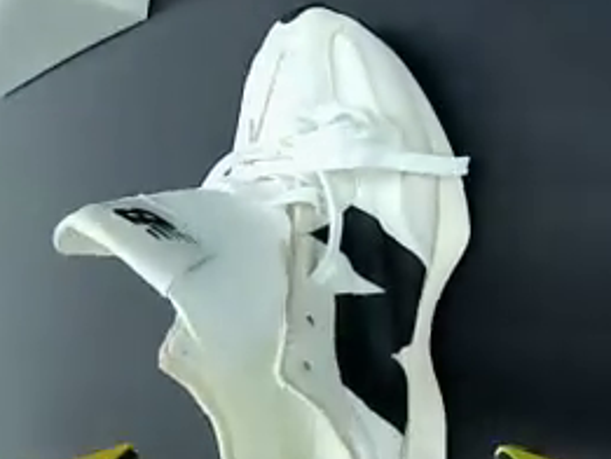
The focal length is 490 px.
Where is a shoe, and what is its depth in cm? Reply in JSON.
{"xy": [328, 406], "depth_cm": 17.7}
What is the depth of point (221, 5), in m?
0.324
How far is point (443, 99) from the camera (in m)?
0.240
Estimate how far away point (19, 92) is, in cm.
53.4
